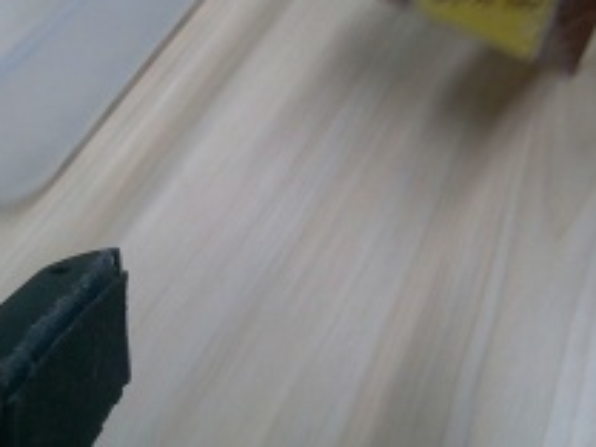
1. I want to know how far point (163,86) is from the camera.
21.4 centimeters
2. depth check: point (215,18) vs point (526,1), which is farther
point (215,18)
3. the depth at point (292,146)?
20.1 centimeters
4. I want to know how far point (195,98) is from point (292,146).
3.9 centimeters
